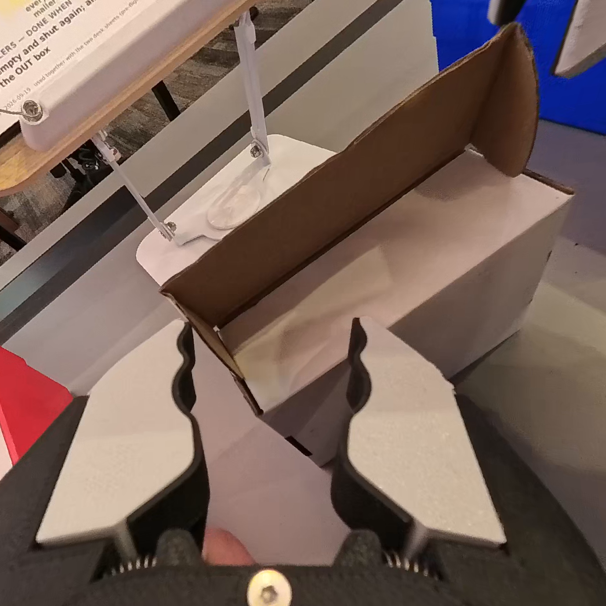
Give me the range from the camera to the instruction sheet at [78, 19]. (in cm)
23.1
Which is closer to the camera if you compare point [216, 0] and the white mailer box at [444, 256]?
white mailer box at [444, 256]
camera distance: point [553, 501] less than point [323, 253]? Yes or no?
Yes
Distance of point [544, 143] from the lens (cm)?
32.1
From the instruction sheet at [78, 19], how far is the white mailer box at [444, 256] (cm)?
26.0
How far away from the viewer does point [389, 235] sit (cm)?
16.8
What's the camera depth reading for point [383, 147] (cm)?
14.6
What's the distance from my viewpoint to point [523, 220] (cm)?
15.5
